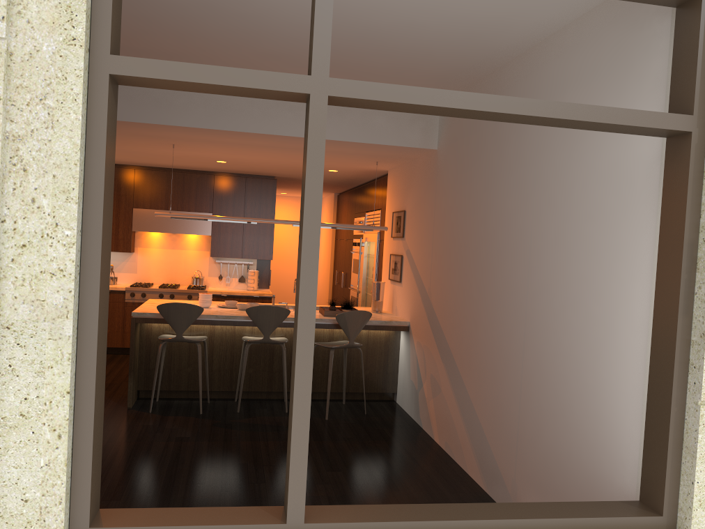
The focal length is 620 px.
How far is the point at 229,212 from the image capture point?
29.0 ft

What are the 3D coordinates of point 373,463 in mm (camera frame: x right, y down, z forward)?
(158, 1526, 4746)

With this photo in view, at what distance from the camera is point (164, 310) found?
223 inches

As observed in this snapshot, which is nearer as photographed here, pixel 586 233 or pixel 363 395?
pixel 586 233

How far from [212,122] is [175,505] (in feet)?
10.2

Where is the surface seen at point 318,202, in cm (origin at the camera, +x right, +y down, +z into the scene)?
(-12, -22, 219)

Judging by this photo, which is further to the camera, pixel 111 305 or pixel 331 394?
pixel 111 305

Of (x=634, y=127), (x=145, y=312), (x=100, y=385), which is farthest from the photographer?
(x=145, y=312)

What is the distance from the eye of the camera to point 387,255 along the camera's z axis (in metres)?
7.35

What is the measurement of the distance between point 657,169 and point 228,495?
3149 mm

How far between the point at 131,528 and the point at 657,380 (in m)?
2.12

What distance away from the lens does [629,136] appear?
9.62 feet

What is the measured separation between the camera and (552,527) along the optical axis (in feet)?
7.88

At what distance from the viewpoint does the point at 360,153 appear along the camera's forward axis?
6271 mm

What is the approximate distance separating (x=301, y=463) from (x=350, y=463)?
2610 millimetres

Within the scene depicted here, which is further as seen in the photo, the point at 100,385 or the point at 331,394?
the point at 331,394

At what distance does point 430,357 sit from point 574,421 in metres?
2.41

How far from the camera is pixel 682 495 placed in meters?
2.48

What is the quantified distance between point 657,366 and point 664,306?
10.0 inches

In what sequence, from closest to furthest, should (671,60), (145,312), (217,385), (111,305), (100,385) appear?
(100,385) → (671,60) → (145,312) → (217,385) → (111,305)

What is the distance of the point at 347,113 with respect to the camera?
5.56 metres

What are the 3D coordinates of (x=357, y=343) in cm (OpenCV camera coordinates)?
(5, 79, 622)

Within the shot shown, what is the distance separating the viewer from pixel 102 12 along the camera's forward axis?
205cm
